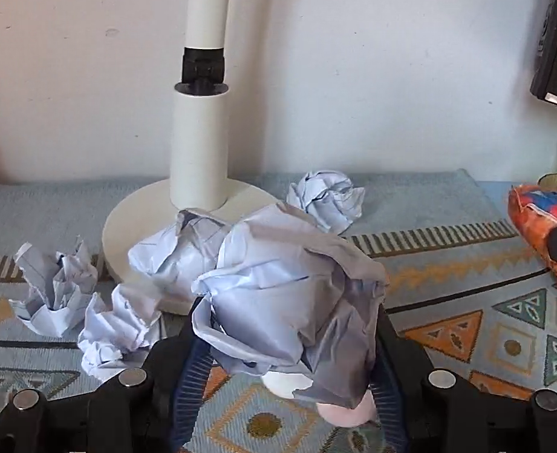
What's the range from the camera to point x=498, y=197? 0.418 metres.
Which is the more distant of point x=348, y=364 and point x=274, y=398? Point x=274, y=398 is farther.
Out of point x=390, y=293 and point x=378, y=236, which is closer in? It's point x=390, y=293.
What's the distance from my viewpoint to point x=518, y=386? The depth is 0.208 metres.
